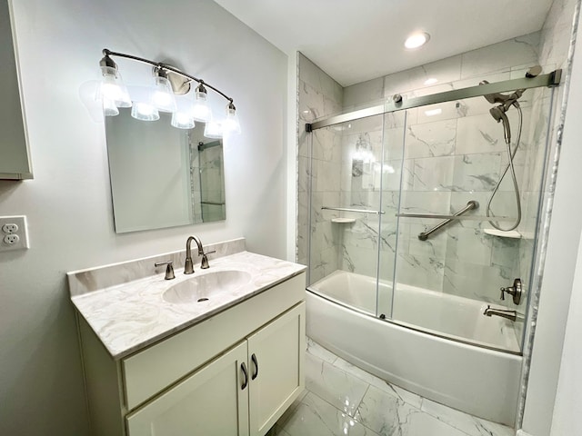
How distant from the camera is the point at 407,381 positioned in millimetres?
1433

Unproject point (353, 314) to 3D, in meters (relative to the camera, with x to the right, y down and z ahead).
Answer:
(0.46, 0.72, 1.67)

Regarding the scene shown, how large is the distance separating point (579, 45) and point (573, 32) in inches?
3.6

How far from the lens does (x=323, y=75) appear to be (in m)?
2.09

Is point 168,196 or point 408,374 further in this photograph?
point 408,374

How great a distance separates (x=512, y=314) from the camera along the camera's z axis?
144 cm

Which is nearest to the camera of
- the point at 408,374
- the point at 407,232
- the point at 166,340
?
the point at 166,340

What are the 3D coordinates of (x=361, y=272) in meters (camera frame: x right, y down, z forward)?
(0.74, 0.58, 2.35)

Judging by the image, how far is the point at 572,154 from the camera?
3.06 ft

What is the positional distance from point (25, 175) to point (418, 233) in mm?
2495

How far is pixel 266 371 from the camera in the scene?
3.36 feet

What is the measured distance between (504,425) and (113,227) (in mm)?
2220

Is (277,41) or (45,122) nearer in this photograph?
(45,122)

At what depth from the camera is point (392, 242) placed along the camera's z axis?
7.18ft

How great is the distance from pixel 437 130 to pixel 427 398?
6.58ft

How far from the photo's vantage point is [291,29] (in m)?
1.53

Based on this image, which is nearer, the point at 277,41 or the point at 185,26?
the point at 185,26

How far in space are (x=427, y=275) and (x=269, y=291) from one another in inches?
68.5

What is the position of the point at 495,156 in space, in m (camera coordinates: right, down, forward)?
(1.59, -0.48, 1.75)

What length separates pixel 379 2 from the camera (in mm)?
1305

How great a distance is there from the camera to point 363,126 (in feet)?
7.08

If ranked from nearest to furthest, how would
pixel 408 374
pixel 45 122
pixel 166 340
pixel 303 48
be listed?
pixel 166 340 → pixel 45 122 → pixel 408 374 → pixel 303 48

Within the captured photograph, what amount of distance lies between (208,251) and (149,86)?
34.7 inches
